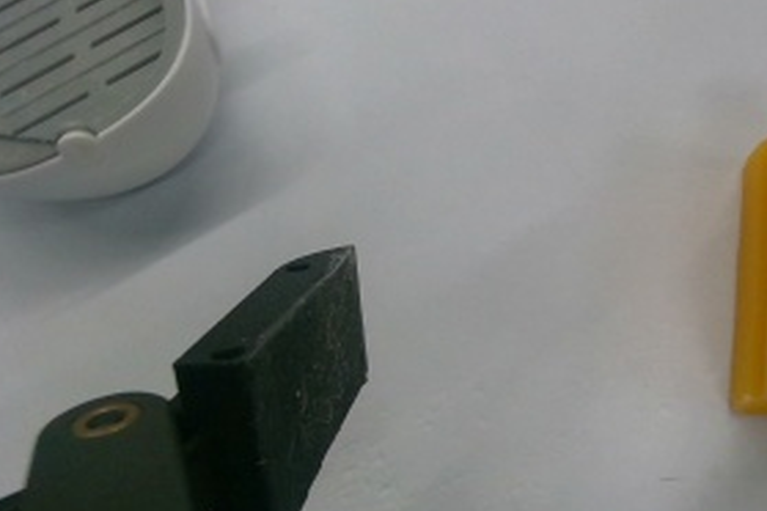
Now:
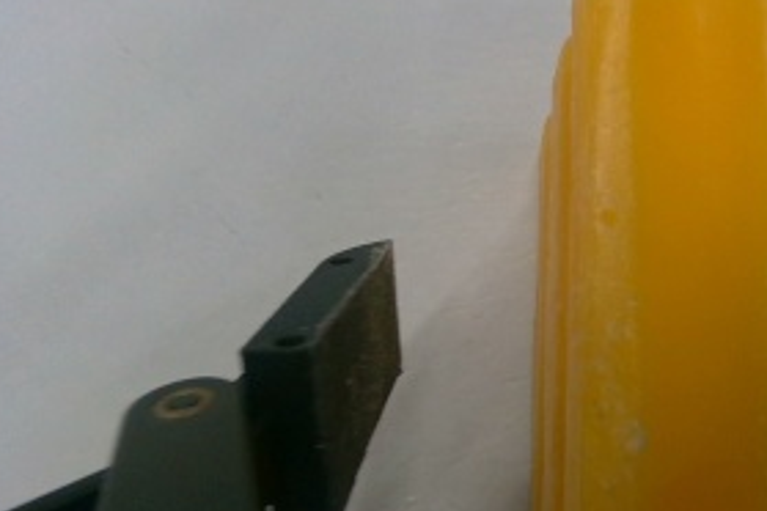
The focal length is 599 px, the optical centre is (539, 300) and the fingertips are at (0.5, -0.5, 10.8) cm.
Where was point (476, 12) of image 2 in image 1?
[713, 89]
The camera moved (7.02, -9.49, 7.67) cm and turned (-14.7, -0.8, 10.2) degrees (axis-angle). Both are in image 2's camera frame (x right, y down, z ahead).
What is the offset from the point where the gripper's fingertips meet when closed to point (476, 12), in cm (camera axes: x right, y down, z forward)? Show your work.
Same point in image 1: (713, 89)
Lens distortion: small
Corrected for the turn = (713, 89) rotated by (14.7, 0.8, -10.2) degrees = (687, -141)
Parallax in x = 687 − 476 = 211 px
Pixels from centre = 687 − 539 = 148 px
Depth = (focal length × move right − pixels from centre × move ahead) ÷ parallax = (599 × 7.02 − 148 × 7.67) ÷ 211 = (4204.98 − 1135.16) ÷ 211 = 3069.82 ÷ 211 = 14.5 cm
Right of the camera = (x − centre x) × depth ÷ focal length = (476 − 539) × 14.5 ÷ 599 = -1.5 cm
Down from the camera = (y − centre y) × depth ÷ focal length = (12 − 300) × 14.5 ÷ 599 = -7.0 cm
From the fingertips = (right, down, depth) − fingertips = (-1.5, -7.0, 14.5) − (0.5, -0.5, 10.8) = (-2.0, -6.5, 3.7) cm
Between the fingers? no
